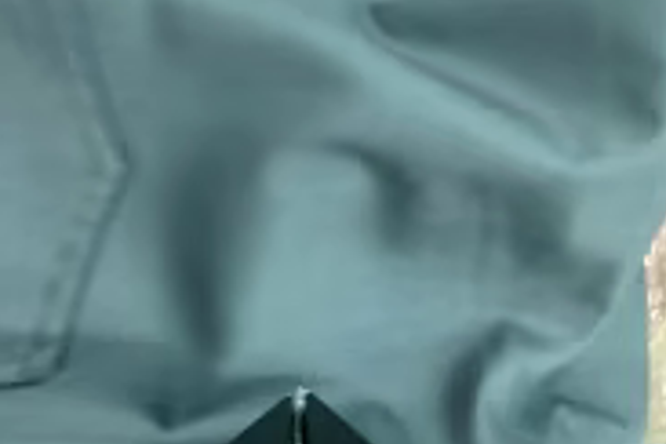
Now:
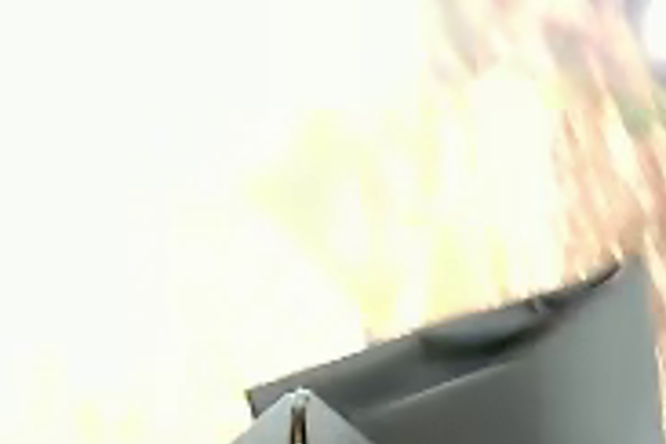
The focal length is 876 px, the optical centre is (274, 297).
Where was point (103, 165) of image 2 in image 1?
out of view
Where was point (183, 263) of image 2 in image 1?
out of view
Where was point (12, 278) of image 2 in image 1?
out of view
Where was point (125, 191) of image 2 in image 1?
out of view
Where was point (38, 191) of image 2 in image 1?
out of view
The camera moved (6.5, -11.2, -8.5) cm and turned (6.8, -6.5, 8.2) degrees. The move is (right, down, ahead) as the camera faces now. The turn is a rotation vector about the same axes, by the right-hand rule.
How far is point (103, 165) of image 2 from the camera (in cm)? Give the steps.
Same point in image 1: out of view, so can't triangulate
Estimated depth ≈ 39.3 cm
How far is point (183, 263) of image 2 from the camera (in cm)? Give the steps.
Same point in image 1: out of view, so can't triangulate
Estimated depth ≈ 39.9 cm
